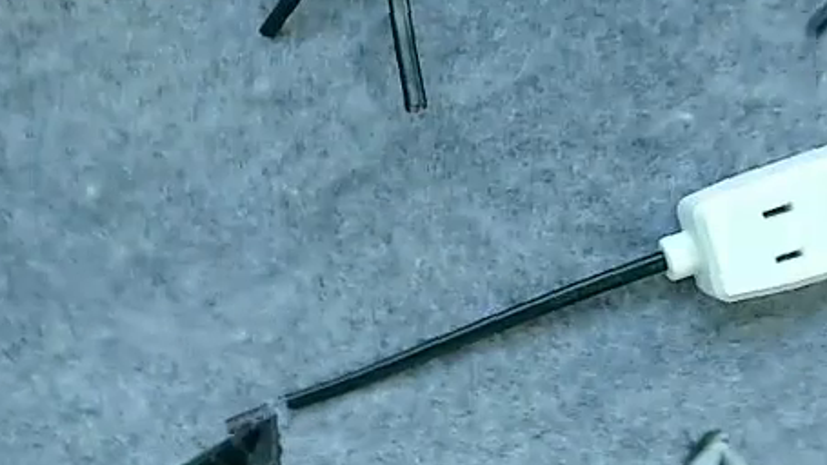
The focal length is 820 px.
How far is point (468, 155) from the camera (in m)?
0.222
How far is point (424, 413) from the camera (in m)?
0.238
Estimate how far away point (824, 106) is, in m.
0.210
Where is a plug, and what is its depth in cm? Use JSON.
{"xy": [797, 222], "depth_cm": 19.9}
